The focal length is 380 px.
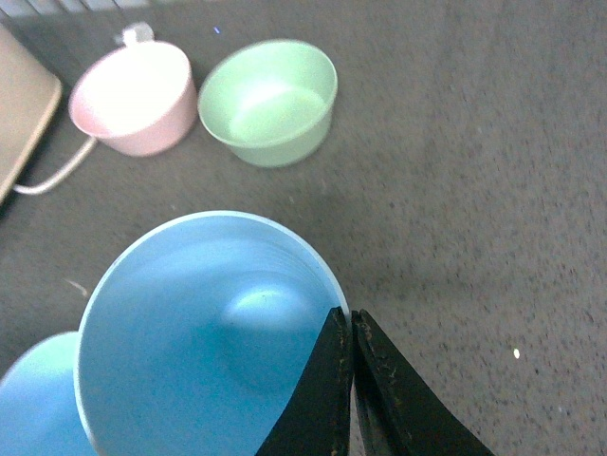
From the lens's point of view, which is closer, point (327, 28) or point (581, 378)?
point (581, 378)

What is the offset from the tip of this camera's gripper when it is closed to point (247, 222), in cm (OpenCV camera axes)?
(-2.5, -2.5, 1.5)

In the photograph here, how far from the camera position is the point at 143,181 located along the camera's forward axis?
1.166 feet

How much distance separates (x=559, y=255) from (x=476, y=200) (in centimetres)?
6.6

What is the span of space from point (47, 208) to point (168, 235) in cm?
32.1

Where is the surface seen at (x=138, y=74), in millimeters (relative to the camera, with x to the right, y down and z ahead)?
(-168, -161, 382)

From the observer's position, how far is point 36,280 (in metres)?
0.330

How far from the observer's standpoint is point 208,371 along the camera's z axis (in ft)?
0.500

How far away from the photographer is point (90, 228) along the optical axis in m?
0.343

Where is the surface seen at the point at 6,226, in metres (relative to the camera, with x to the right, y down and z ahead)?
(-0.289, -0.006, 0.363)

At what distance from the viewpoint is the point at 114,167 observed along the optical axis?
370 mm

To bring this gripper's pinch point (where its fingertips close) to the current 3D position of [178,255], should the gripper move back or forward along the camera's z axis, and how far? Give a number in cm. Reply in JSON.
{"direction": "forward", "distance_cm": 2.9}

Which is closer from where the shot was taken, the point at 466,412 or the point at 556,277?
the point at 466,412

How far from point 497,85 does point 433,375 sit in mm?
255

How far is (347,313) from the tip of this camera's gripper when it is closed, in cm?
0.7

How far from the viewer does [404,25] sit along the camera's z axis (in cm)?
38.4

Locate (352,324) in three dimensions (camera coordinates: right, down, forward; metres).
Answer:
(0.011, 0.022, 0.090)

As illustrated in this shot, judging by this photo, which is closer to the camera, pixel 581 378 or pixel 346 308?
pixel 346 308

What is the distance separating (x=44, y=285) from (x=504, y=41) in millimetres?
473

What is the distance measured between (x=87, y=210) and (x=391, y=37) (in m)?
0.342

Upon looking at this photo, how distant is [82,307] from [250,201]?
0.164m

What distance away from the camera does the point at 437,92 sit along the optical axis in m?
0.339

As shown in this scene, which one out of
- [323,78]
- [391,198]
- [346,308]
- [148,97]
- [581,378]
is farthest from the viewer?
[148,97]

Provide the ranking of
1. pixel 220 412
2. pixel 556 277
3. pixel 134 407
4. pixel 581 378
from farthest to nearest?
pixel 556 277
pixel 581 378
pixel 220 412
pixel 134 407

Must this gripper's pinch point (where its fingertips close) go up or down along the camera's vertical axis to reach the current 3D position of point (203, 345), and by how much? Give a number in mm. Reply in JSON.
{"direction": "down", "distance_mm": 24}

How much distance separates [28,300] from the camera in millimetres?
323

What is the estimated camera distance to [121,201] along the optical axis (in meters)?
0.350
